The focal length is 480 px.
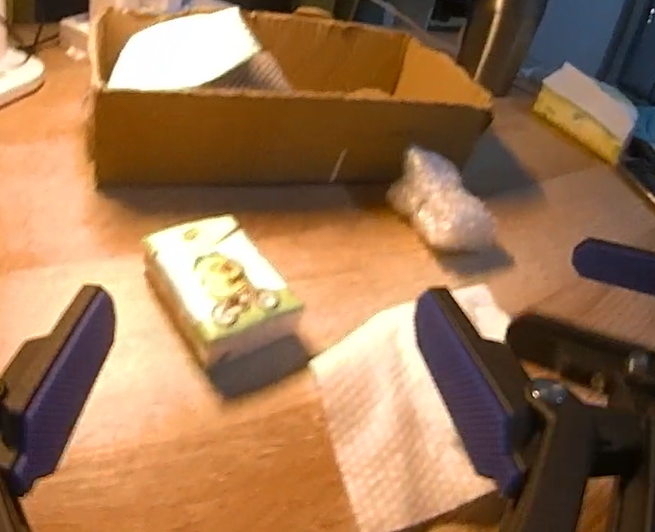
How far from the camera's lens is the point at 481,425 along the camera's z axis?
0.280 ft

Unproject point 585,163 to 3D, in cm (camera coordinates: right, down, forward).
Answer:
(27.5, -9.3, 43.9)

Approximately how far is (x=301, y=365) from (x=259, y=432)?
0.038 m

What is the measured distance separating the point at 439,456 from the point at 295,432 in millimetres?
58

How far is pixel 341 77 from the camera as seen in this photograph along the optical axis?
37.1 cm

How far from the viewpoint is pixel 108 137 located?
21.4cm

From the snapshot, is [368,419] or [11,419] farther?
[368,419]

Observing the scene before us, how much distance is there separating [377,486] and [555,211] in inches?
10.93

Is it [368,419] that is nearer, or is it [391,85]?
[368,419]

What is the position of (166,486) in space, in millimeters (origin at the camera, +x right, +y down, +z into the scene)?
(-53, 80, 148)

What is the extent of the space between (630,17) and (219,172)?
84.00 inches

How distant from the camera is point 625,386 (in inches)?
4.62

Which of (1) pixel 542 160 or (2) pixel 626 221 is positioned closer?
(2) pixel 626 221

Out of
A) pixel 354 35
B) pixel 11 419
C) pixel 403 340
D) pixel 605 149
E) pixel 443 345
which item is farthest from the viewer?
pixel 605 149

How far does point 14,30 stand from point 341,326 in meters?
0.412

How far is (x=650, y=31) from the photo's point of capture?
4.977 ft

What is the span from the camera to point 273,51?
333 mm

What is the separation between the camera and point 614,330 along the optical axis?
0.271 m

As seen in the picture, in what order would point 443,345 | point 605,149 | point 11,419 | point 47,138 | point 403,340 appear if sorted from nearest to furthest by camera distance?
point 11,419 < point 443,345 < point 403,340 < point 47,138 < point 605,149

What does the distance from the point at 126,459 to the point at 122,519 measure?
23mm

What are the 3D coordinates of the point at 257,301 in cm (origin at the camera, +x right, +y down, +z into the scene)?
(-2.7, 1.4, 18.7)

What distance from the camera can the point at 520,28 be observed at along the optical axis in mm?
440

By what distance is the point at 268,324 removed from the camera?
0.188m
